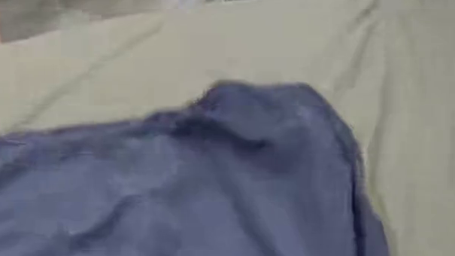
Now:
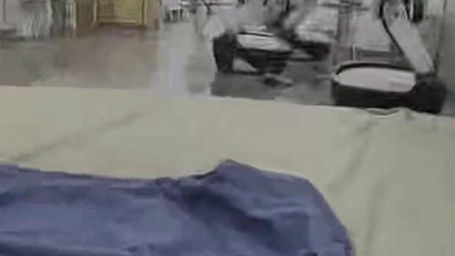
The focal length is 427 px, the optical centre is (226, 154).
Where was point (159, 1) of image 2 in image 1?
out of view
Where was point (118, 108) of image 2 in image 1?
[114, 42]
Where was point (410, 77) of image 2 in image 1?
out of view
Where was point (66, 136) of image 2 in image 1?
[64, 86]
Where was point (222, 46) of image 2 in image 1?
out of view
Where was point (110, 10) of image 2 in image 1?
out of view
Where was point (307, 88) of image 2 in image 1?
out of view
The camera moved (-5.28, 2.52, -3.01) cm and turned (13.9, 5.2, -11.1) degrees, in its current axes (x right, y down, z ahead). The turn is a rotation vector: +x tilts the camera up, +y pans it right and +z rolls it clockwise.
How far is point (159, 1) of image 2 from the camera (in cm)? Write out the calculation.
Match in image 1: out of view, so can't triangulate
Depth: about 750.1 cm
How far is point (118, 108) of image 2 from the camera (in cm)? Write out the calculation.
Match in image 1: (114, 42)
Lens distortion: too large to triangulate
Depth: about 94.1 cm
